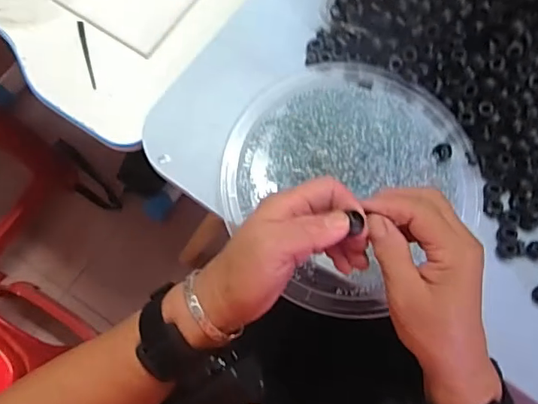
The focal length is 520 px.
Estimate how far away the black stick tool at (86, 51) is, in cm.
60.0
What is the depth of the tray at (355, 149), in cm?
48.3
